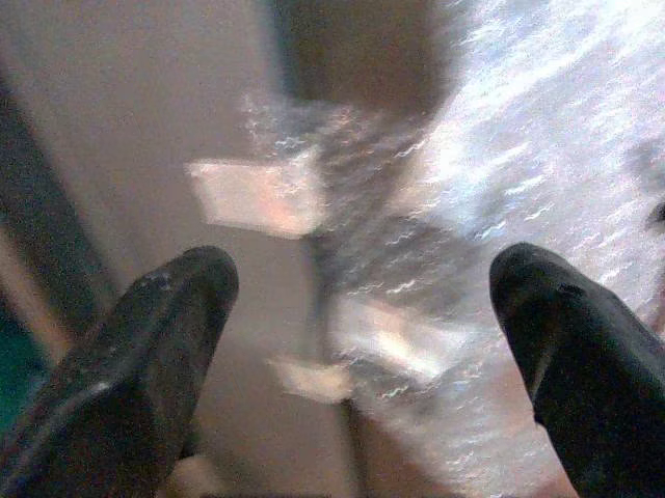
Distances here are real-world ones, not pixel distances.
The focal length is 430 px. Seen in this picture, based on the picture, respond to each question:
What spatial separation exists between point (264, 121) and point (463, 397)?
161mm

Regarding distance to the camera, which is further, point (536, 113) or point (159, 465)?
point (536, 113)

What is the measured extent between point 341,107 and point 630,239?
133 millimetres

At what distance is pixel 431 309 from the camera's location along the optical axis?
0.186 m

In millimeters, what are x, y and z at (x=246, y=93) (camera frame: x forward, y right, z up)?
(166, -34, 60)

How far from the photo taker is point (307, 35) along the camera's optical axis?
0.144 metres

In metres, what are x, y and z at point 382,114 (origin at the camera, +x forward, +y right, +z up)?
(0.148, 0.017, 0.046)

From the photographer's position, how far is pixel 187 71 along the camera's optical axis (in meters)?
0.172

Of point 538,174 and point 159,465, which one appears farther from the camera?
point 538,174

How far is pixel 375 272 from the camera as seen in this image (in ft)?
0.631

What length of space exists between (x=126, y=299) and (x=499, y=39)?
0.114 m

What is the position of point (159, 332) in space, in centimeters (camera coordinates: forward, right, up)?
(6.5, -2.7, -1.3)

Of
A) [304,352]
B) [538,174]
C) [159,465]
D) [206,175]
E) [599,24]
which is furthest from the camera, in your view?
[304,352]

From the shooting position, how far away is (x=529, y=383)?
83mm

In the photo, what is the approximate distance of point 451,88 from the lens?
0.129m

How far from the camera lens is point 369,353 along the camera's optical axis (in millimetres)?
232

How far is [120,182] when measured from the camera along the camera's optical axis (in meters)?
0.243

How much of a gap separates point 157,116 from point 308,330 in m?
0.138

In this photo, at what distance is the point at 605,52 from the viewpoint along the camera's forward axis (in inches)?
5.23

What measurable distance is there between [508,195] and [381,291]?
72 mm

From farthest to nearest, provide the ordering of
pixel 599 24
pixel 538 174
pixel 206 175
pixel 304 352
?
1. pixel 304 352
2. pixel 206 175
3. pixel 538 174
4. pixel 599 24

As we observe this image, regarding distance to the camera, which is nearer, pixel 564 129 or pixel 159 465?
pixel 159 465

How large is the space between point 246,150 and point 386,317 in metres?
0.101
